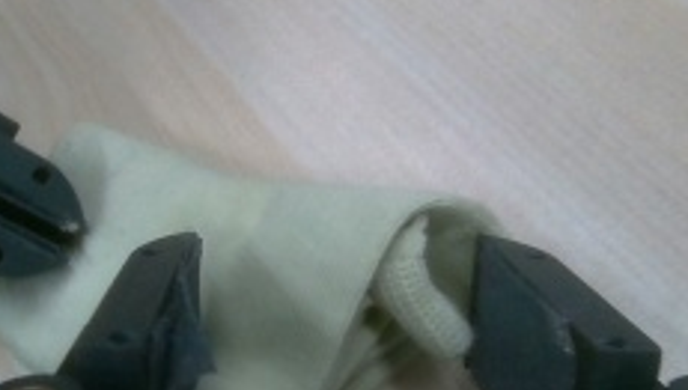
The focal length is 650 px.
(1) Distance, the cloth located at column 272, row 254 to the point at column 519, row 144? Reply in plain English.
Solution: Straight line: 6.3 cm.
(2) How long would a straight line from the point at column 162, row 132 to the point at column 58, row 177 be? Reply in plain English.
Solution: Approximately 4.2 cm.
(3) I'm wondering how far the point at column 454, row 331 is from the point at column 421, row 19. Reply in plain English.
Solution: Just about 8.5 cm.
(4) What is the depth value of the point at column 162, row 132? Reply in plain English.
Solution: 15.0 cm from the camera.
